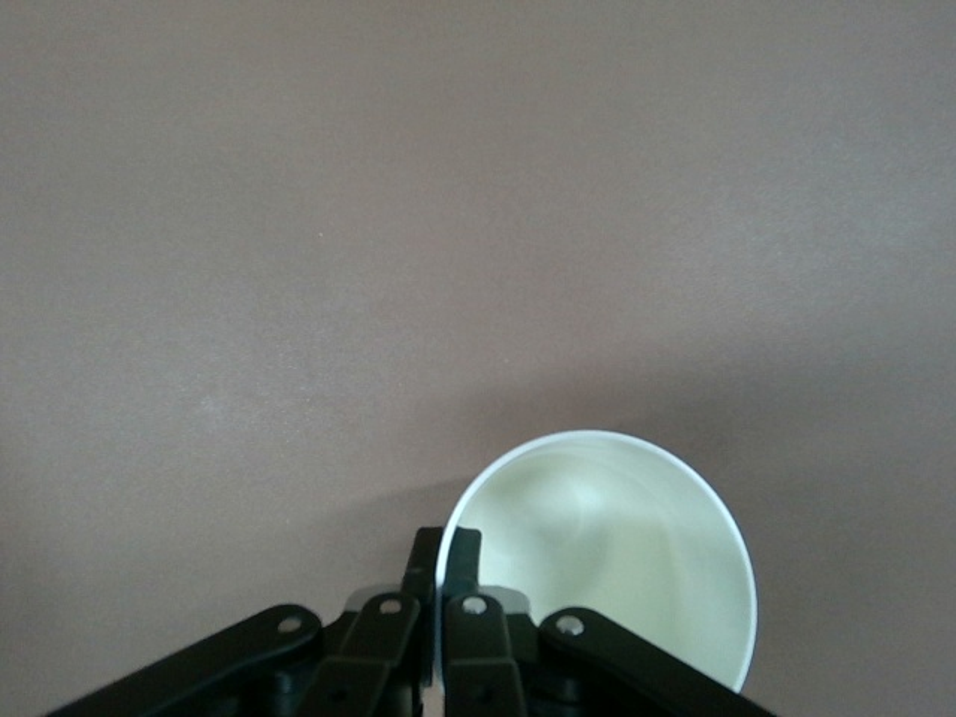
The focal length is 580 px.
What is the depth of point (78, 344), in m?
0.228
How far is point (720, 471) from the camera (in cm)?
23.1
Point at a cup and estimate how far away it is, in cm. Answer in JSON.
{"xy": [595, 522], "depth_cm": 20.8}
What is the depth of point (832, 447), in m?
0.233
